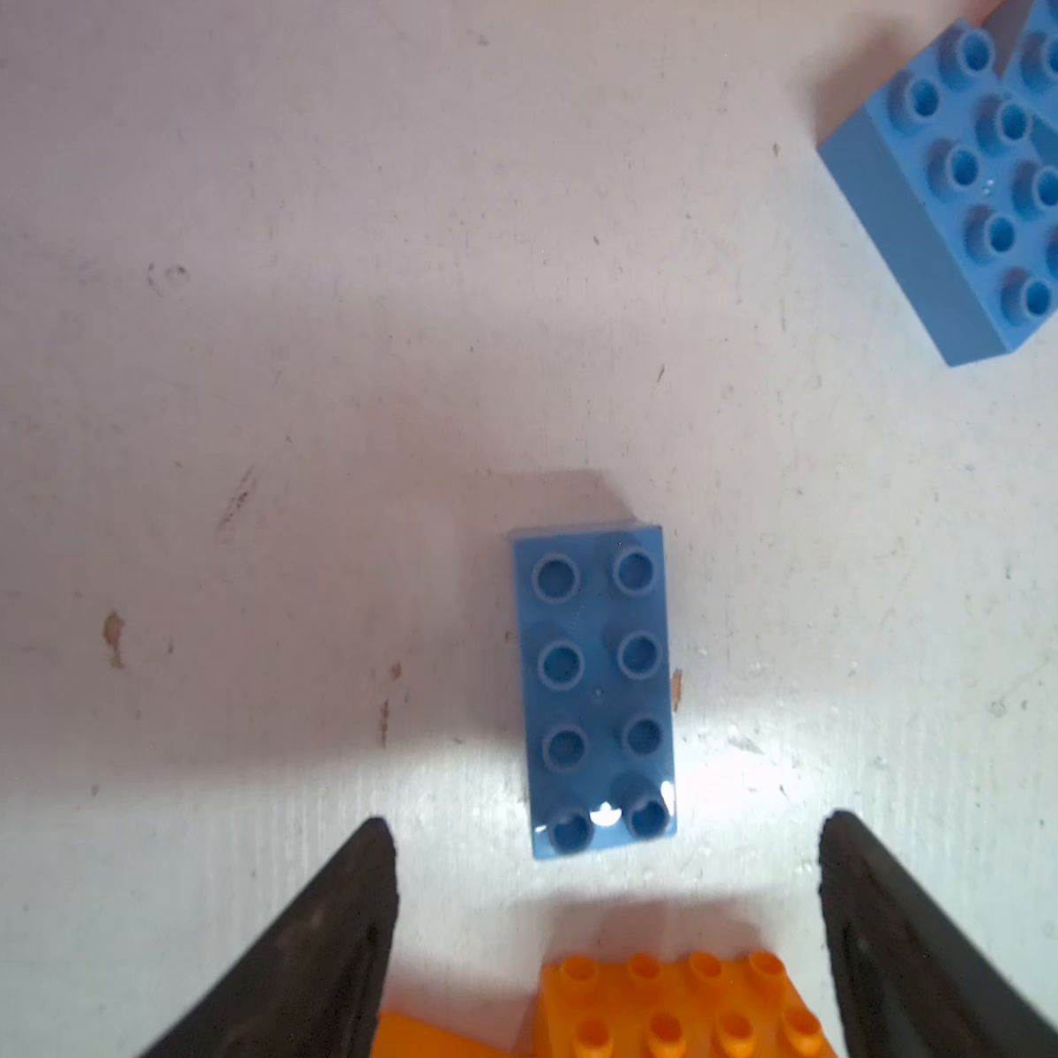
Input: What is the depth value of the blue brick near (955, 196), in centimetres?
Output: About 13.0 centimetres.
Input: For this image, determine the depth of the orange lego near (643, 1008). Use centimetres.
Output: It's 13.7 centimetres away.
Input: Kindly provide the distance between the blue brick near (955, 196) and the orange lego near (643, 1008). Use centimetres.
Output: 18.6 centimetres
